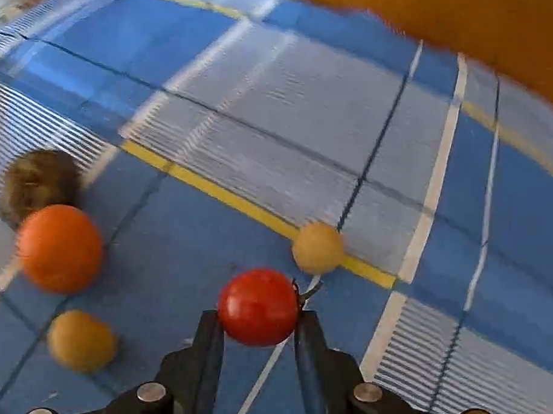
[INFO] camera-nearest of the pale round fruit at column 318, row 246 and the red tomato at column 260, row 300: The red tomato.
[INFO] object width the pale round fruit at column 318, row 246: 0.02m.
